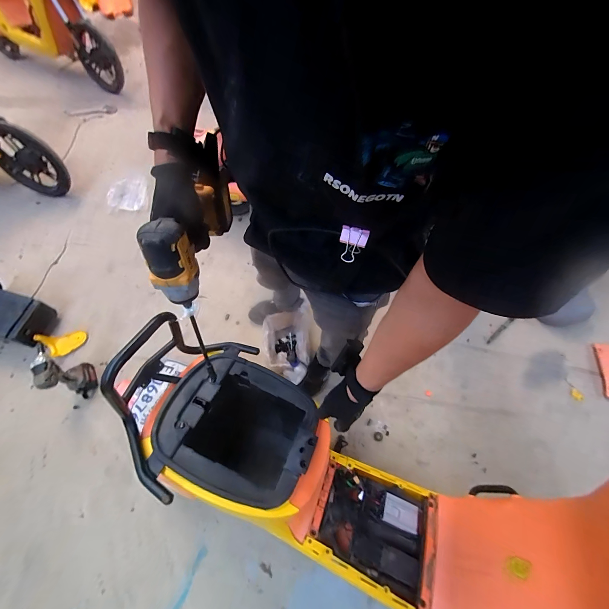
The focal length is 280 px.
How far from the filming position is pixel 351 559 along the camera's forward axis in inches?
27.93

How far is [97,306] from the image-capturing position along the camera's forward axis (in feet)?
4.427

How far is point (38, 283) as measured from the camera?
1.445 metres

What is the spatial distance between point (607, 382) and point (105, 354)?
2128 millimetres

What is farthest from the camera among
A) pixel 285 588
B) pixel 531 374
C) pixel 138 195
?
pixel 138 195

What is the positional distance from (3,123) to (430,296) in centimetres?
227.4

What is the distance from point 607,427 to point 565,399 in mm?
164

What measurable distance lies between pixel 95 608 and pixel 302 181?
4.663 ft

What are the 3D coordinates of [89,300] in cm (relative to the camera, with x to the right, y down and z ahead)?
(-103.8, -1.7, 135.2)

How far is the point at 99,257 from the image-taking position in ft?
4.771

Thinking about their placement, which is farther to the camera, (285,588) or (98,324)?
(98,324)

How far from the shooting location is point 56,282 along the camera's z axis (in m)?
1.379

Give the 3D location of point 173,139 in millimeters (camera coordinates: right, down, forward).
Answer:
(-176, -222, 376)

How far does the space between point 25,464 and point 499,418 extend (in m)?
1.881

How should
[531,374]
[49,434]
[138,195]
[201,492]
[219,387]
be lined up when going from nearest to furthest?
[201,492] < [219,387] < [49,434] < [531,374] < [138,195]

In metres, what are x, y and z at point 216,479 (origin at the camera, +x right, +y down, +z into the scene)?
(-0.163, 0.326, 0.519)

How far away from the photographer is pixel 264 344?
1119mm

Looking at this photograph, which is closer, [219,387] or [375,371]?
[375,371]

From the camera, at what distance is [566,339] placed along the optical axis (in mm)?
1267

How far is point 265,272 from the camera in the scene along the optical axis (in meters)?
0.755

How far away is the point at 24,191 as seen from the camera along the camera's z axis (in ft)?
5.595

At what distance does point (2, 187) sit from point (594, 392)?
331.1 centimetres

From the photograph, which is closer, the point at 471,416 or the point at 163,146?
the point at 163,146
